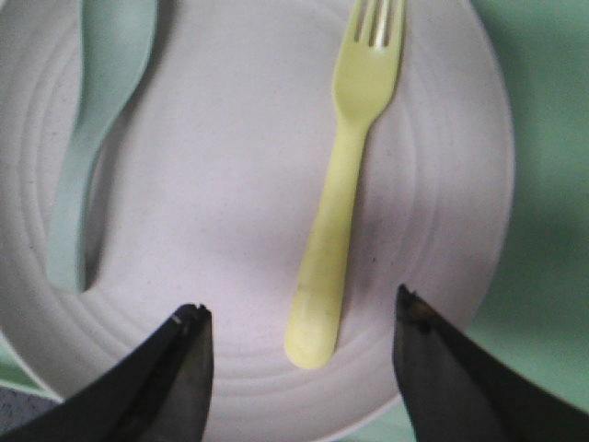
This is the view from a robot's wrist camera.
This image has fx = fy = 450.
Does the plate @ (207, 186) appear to the right of the jaws?
Answer: No
Which way across the photo must the fork @ (369, 60) be dragged so that it reaches the plate @ (207, 186)? Answer right or left.
Answer: left
Someone wants to drag the green-grey spoon @ (117, 28) to the fork @ (369, 60). Do they drag it right or left in the picture?
Answer: right
In the photo, compared with the plate @ (207, 186), is the green-grey spoon @ (117, 28) down or up?
Answer: up
Vertical direction only, in the image: which way is the fork @ (369, 60) from the plate @ (207, 186), up or down?
Answer: up
